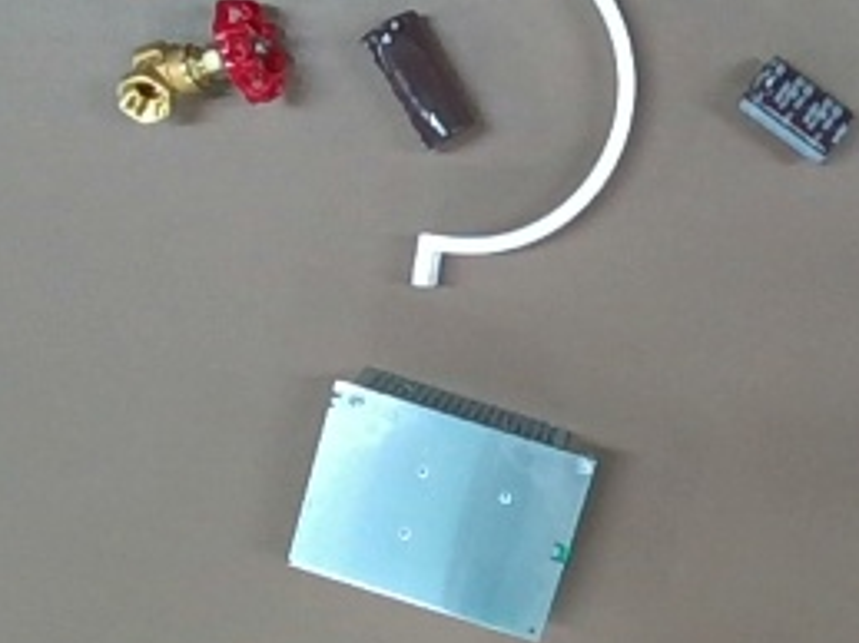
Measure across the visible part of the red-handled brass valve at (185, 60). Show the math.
Physical size ≈ 7.4 cm
Edges: (129, 71), (283, 43)
Apparent size = √((283 − 129)² + (71 − 43)²) = 157 px
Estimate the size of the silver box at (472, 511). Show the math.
Physical size ≈ 13.0 cm
Edges: (317, 462), (573, 543)
Apparent size = √((573 − 317)² + (543 − 462)²) = 269 px
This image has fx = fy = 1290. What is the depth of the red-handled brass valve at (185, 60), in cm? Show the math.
Depth = focal length × physical size / apparent size = 1290 × 7.4 / 157 = 60.8 cm
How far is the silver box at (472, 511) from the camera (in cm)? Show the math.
Depth = focal length × physical size / apparent size = 1290 × 13.0 / 269 = 62.3 cm
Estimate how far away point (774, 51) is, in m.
0.612
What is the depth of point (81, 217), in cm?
65.0
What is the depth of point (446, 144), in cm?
63.2
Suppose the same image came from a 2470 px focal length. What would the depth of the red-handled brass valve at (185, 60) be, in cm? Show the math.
Depth = focal length × physical size / apparent size = 2470 × 7.4 / 157 = 116.4 cm
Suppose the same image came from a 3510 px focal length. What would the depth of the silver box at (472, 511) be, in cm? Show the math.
Depth = focal length × physical size / apparent size = 3510 × 13.0 / 269 = 169.6 cm
